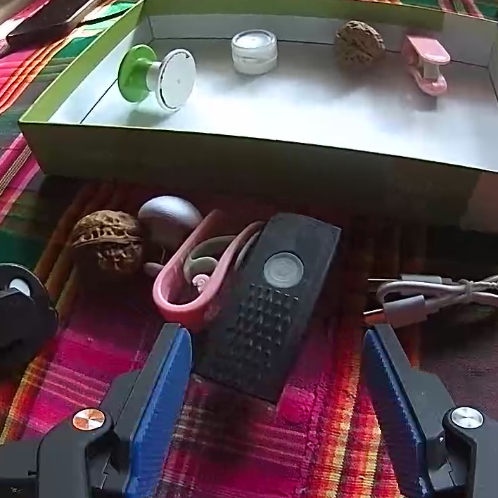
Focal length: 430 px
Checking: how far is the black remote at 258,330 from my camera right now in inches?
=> 4.9
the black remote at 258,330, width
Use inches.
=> 1.1
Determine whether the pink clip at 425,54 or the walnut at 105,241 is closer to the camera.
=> walnut
